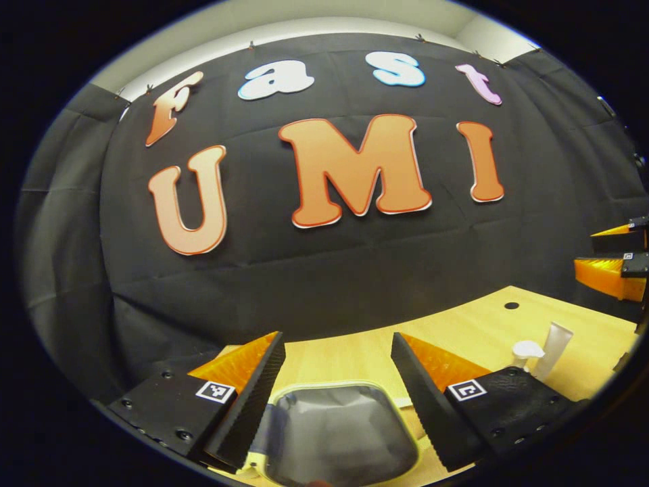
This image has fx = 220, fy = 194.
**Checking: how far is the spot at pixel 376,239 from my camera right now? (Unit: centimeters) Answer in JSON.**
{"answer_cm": 57.1}

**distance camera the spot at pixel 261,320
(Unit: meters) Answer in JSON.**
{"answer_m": 0.613}

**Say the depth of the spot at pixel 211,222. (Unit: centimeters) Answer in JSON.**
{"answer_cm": 52.3}

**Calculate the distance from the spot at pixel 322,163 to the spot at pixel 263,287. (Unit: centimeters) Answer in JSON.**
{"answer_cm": 41.0}

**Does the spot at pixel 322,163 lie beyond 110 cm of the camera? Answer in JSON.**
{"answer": false}

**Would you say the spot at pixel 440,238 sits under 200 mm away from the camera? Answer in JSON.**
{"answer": false}

